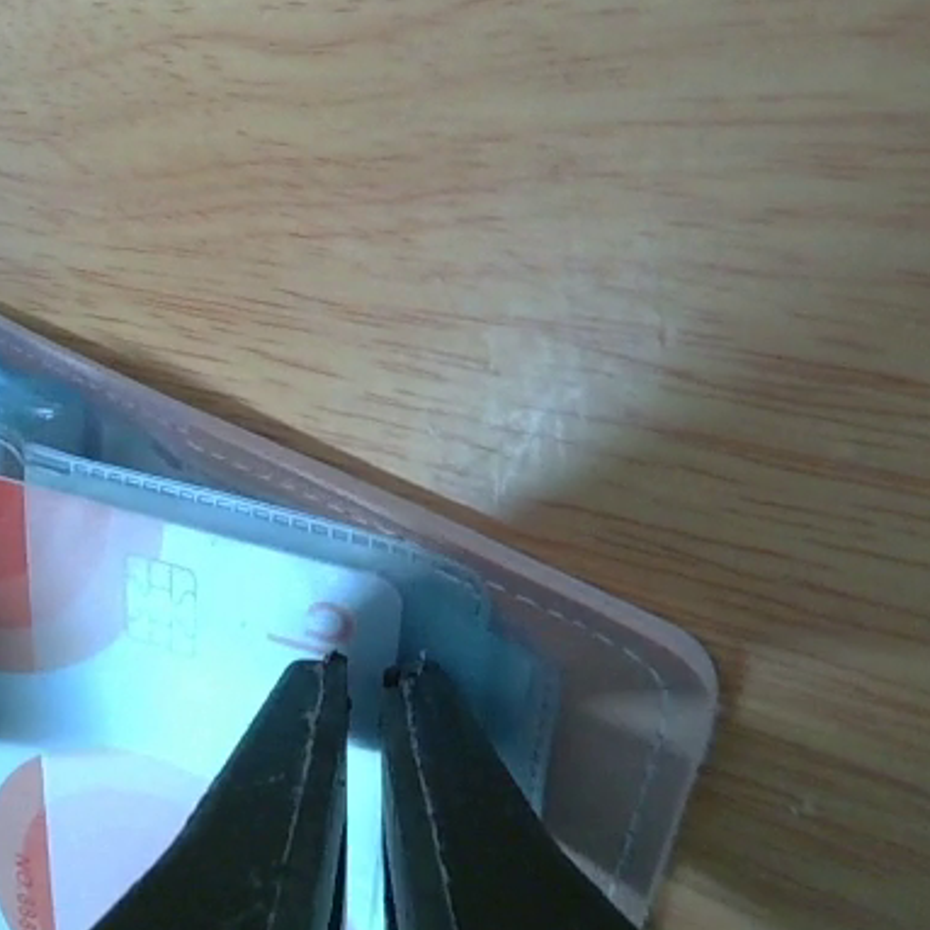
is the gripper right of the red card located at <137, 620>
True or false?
True
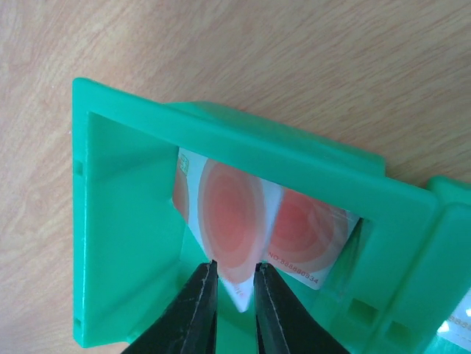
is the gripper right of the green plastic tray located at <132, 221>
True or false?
True
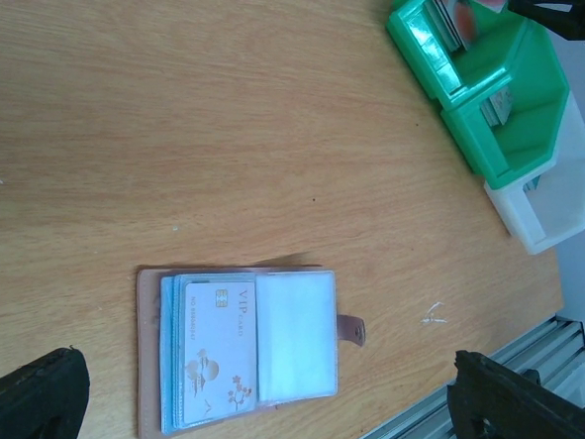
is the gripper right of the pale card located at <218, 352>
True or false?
True
